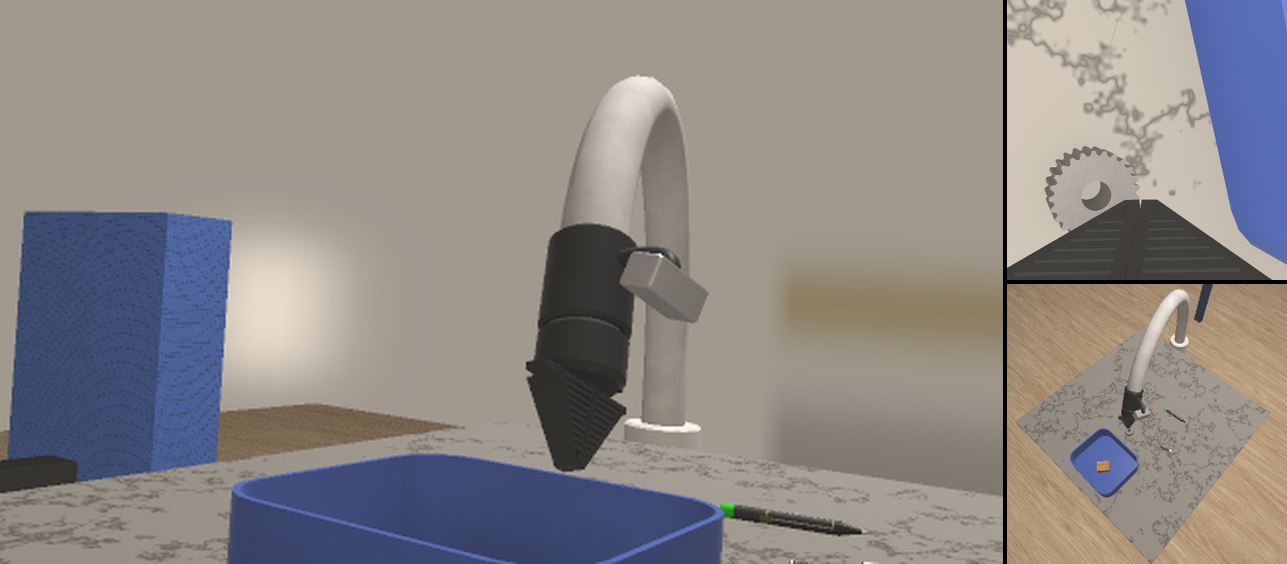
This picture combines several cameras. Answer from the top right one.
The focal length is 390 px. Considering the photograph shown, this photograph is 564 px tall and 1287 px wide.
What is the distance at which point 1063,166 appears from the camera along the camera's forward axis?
0.458 feet

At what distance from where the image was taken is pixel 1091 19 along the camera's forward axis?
15.7cm

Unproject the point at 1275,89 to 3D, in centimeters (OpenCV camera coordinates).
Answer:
(4.3, -1.7, 12.8)

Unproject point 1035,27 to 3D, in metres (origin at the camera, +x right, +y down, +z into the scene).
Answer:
(-0.042, -0.043, 0.151)

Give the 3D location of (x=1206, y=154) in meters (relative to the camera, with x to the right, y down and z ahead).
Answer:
(0.028, 0.007, 0.179)

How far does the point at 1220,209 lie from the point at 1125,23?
95 mm

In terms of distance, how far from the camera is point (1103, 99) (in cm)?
16.1

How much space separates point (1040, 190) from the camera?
0.16 m

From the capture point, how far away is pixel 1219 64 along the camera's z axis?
15.7cm

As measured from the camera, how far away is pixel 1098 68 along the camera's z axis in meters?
0.16

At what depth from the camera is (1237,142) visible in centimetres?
16.2

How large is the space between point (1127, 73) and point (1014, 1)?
50 millimetres

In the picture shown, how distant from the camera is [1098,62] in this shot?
0.16 m

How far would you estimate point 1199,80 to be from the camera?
0.574 feet
